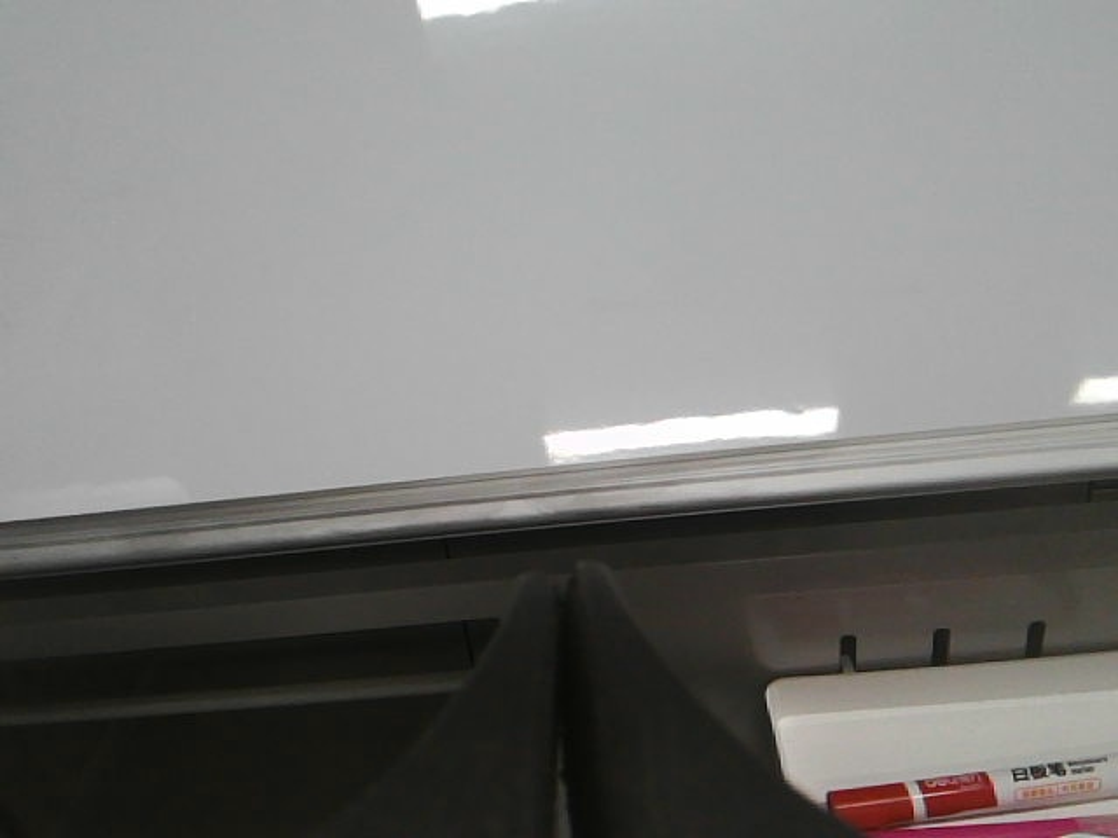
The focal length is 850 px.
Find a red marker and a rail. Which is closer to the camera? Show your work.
Red marker: pixel (958, 798), depth ≈ 33.6 cm
Rail: pixel (559, 491), depth ≈ 30.2 cm
Comparison: 30.2 < 33.6
Closer to the camera: rail
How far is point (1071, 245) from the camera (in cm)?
29.4
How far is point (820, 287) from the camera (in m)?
0.302
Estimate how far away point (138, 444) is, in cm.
32.6
